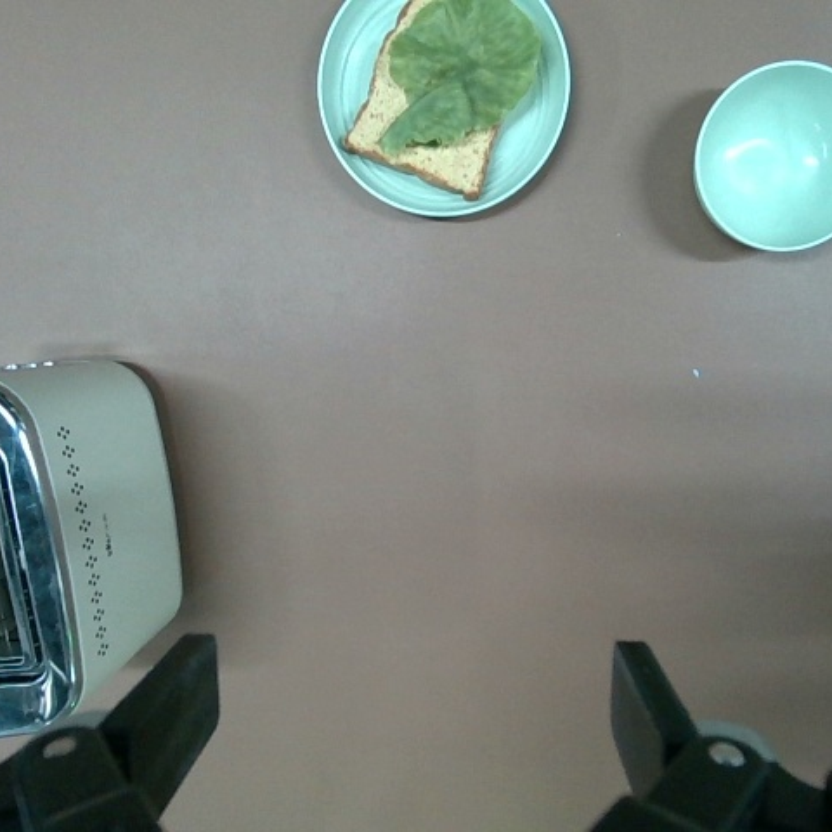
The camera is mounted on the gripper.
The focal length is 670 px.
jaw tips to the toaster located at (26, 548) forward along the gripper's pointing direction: 270 mm.
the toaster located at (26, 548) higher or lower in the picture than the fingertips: Higher.
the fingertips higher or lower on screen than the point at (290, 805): Higher.
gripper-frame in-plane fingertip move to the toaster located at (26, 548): Left by 273 mm, then down by 44 mm.
